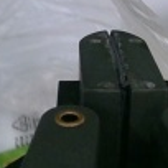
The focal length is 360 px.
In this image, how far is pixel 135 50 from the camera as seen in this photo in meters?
0.101

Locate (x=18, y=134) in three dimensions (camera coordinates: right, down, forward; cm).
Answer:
(-6.6, 5.0, 37.1)

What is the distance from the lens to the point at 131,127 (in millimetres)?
82

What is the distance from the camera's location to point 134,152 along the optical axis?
84 millimetres

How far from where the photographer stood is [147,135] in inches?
3.28

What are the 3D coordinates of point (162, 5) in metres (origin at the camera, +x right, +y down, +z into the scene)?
(0.104, -0.104, 0.465)

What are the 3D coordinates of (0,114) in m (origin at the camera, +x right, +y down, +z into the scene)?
(-0.086, 0.031, 0.378)

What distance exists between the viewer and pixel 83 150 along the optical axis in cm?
6.5

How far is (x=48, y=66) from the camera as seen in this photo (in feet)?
1.260

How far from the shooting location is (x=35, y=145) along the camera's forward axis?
66mm

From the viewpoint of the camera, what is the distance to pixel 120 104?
0.271 feet

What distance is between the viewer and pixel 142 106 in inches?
3.19
